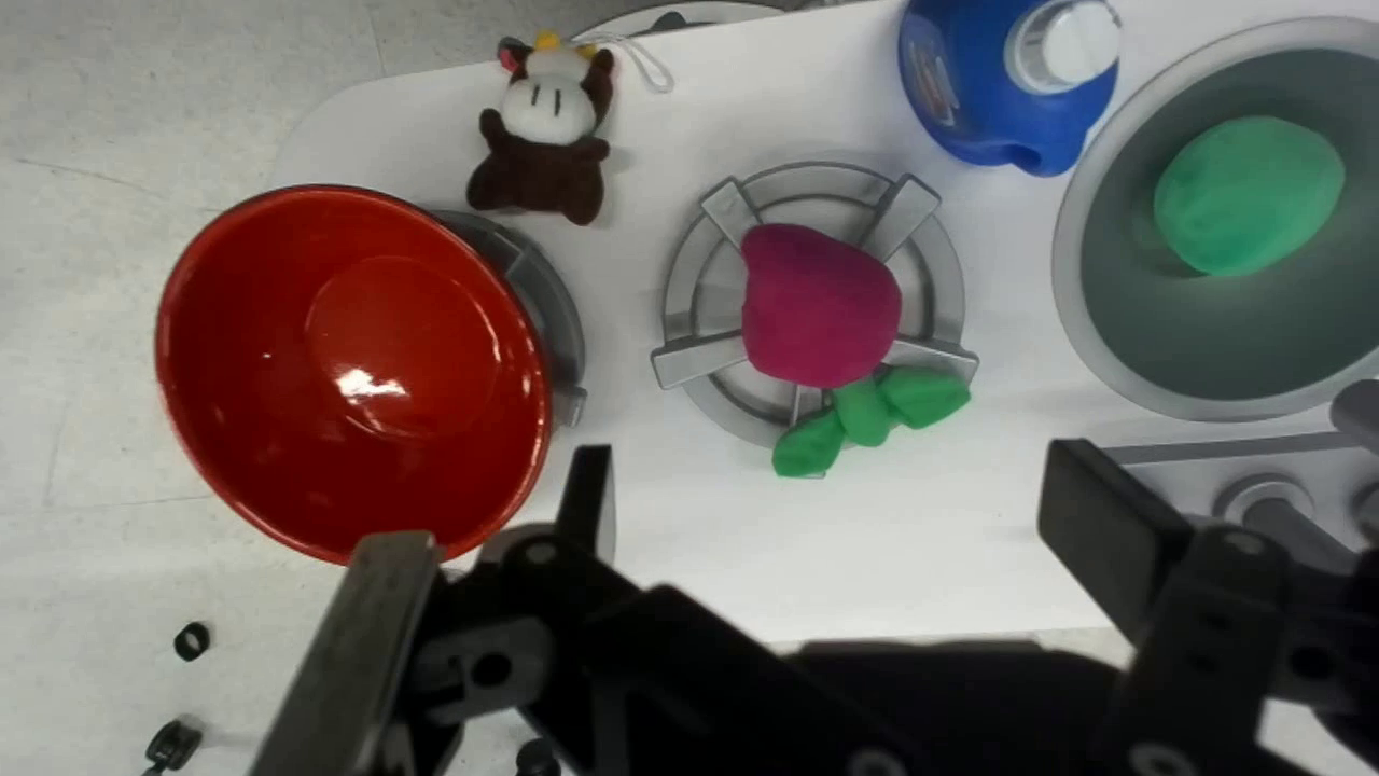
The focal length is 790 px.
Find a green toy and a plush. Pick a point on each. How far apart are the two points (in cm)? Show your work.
Green toy: at (1247, 192), depth: about 30.6 cm
Plush: at (539, 174), depth: about 34.2 cm
Gap in the image plane: about 28.1 cm
Depth gap = 34.2 - 30.6 = 3.6 cm
Straight-line distance = sqrt(gap in the image plane^2 + depth gap^2) = sqrt(28.1^2 + 3.6^2) = 28.3 cm
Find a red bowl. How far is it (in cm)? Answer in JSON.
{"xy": [351, 373], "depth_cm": 37.8}
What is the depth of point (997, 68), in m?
0.254
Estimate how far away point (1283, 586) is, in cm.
10.6
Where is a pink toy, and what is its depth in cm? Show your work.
Position in the image: (821, 308)
Edges: (743, 306), (900, 306)
Size in the image = 900 - 743 = 157 px
True size: about 6.0 cm
Distance from the camera = focal length * true size / size in the image = 790 * 6.0 / 157 = 30.2 cm
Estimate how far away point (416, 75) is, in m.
0.347
